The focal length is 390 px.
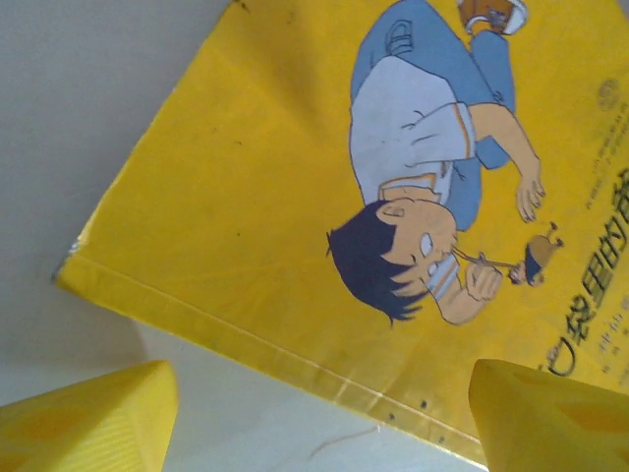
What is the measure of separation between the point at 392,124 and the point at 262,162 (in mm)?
38

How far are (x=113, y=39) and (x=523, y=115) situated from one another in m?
0.118

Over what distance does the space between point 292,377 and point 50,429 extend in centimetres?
5.7

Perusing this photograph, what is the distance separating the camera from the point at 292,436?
0.108 metres

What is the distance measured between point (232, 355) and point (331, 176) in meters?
0.053

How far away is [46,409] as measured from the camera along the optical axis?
0.070m

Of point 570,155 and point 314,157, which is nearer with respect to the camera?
point 314,157

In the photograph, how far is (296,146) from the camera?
0.097 m

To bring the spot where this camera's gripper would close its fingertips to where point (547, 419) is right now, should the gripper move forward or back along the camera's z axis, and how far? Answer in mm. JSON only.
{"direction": "back", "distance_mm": 30}

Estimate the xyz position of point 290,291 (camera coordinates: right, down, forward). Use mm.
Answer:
(-7, 15, 102)

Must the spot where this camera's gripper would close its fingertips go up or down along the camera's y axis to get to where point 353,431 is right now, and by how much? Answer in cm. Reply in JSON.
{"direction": "down", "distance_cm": 2.5}

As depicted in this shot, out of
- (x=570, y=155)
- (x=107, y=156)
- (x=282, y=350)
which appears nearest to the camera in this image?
(x=107, y=156)

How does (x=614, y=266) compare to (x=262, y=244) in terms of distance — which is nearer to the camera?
(x=262, y=244)

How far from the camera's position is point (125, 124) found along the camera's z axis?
0.269 feet

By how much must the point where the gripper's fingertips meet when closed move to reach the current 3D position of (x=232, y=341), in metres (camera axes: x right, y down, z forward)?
(-0.023, -0.007, 0.005)

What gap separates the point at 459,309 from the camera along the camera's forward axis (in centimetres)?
12.7

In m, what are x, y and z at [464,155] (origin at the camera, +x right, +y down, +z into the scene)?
(0.045, -0.024, 0.118)

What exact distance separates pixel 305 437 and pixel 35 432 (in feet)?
0.226

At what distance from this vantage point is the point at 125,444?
72mm

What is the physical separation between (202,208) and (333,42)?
53mm

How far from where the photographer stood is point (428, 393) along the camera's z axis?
0.126m

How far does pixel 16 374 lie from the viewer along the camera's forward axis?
8.0cm

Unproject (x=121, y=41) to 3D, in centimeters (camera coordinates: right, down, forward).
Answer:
(-4.0, -4.0, 7.9)

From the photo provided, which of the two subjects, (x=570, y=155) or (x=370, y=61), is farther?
(x=570, y=155)

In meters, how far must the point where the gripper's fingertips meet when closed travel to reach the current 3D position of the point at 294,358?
0.014

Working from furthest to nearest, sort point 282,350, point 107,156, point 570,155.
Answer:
point 570,155
point 282,350
point 107,156

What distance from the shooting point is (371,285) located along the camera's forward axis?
0.367 feet
